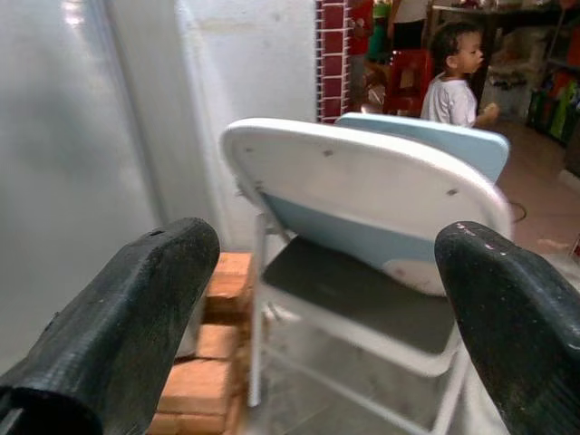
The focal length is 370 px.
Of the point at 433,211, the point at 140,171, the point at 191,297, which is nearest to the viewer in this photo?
the point at 191,297

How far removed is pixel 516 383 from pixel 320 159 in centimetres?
41.3

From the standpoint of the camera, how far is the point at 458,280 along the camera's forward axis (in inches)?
3.54

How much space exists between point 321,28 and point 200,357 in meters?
0.796

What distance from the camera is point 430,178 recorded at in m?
0.397

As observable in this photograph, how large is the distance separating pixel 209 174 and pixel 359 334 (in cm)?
60.9

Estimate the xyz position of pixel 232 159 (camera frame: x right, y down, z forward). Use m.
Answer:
(-0.091, -0.086, 0.592)

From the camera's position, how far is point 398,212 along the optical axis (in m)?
0.480

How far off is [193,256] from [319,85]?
87.8 centimetres

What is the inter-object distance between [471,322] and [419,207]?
1.262 ft

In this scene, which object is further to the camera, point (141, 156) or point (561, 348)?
point (141, 156)

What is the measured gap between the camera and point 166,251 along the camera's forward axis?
0.075 metres

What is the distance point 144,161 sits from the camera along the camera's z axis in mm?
574

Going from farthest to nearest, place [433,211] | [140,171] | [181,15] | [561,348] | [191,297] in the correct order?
1. [181,15]
2. [140,171]
3. [433,211]
4. [191,297]
5. [561,348]

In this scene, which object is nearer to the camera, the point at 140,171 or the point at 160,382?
the point at 160,382

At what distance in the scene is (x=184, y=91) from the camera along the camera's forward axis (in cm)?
86.7

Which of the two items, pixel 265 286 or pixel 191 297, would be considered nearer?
pixel 191 297

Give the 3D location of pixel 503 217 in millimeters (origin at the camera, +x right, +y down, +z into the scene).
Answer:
(221, 4, 378)

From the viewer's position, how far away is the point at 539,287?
0.065 metres

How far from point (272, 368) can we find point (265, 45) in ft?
2.698

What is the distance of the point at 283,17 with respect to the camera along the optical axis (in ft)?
2.773

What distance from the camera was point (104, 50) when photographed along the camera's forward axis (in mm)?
503

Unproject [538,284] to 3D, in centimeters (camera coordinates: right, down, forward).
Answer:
(4.5, 1.3, 6.6)
